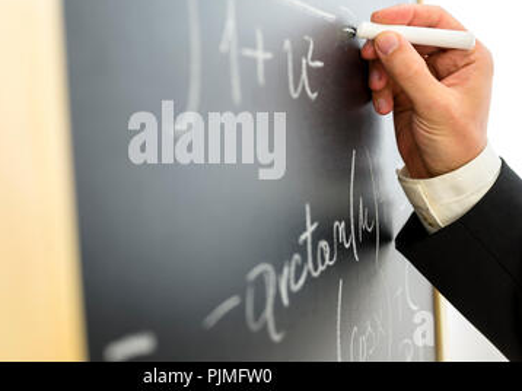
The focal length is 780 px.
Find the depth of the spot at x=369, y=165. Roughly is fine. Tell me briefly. 0.63 metres from the camera.
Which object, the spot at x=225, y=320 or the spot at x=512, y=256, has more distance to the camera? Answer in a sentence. I'd go with the spot at x=512, y=256.
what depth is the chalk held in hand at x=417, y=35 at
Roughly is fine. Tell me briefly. About 0.61 metres.
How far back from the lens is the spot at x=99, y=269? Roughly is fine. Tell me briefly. Estimated at 0.40 metres.
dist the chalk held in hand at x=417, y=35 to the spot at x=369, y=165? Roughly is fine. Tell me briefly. Straight line: 0.11 metres.
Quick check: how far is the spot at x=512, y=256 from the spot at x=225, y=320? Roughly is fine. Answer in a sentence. They're about 0.28 metres apart.
